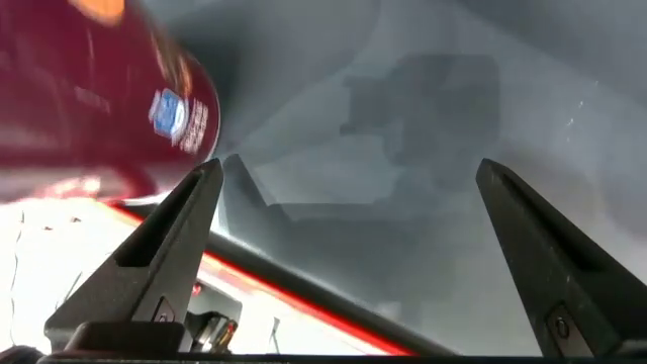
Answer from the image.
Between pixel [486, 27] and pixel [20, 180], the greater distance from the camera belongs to pixel [486, 27].
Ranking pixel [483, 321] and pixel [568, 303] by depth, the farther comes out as pixel [483, 321].
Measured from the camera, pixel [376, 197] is 15 cm away.
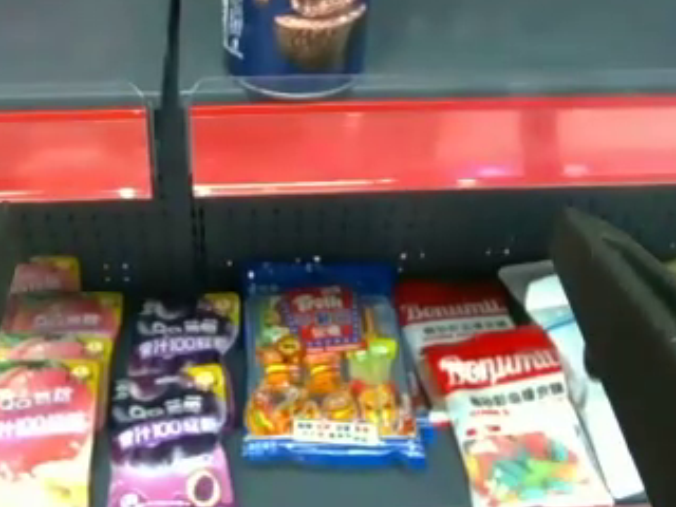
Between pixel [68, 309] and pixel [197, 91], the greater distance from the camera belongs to pixel [68, 309].
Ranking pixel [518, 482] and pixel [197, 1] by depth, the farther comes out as pixel [518, 482].
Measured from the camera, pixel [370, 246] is 79 cm away.
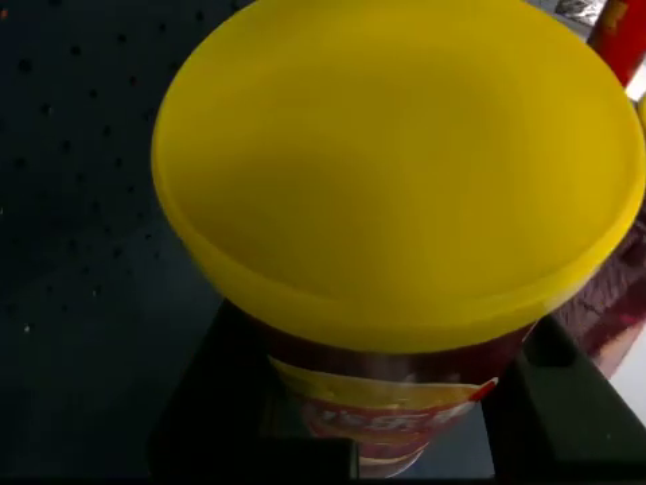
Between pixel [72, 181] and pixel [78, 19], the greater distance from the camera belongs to pixel [72, 181].
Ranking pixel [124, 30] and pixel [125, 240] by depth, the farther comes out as pixel [125, 240].
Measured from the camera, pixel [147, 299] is 37 cm away.
